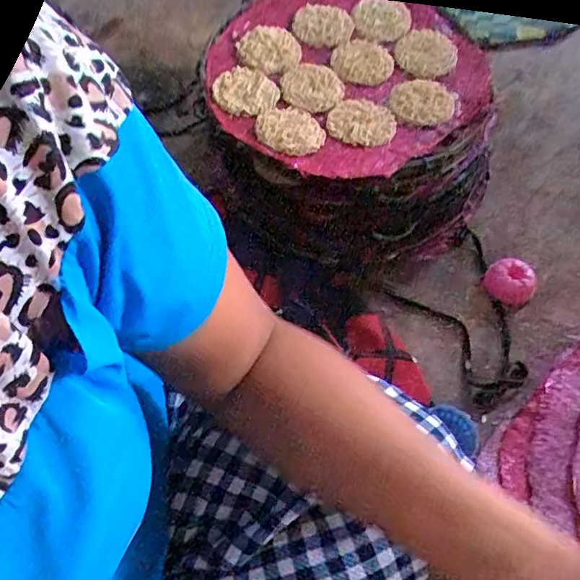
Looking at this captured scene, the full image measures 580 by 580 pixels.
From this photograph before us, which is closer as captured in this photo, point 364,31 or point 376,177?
point 376,177

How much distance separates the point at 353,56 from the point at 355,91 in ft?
0.20

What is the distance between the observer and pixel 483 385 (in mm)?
606

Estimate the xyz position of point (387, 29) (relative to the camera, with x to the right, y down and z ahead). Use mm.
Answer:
(125, -336, 687)

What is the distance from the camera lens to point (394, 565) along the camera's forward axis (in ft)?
1.20

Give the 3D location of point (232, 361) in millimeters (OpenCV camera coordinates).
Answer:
(-35, 44, 327)

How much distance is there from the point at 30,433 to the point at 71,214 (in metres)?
0.09

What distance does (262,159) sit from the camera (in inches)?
22.22

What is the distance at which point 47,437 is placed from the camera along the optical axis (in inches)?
8.75

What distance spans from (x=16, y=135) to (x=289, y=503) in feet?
0.96

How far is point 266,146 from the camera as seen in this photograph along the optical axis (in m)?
0.56

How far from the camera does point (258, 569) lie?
0.37 metres

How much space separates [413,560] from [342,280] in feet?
1.13

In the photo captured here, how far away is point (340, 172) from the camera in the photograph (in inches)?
21.26

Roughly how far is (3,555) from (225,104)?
1.638 feet

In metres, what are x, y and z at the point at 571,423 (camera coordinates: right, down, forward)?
(0.302, 0.144, 0.572)

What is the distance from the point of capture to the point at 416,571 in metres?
0.38

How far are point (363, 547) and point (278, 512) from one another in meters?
0.06

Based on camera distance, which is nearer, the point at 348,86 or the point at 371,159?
the point at 371,159

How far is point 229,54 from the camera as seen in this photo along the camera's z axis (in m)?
0.64

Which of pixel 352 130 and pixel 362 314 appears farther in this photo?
pixel 362 314
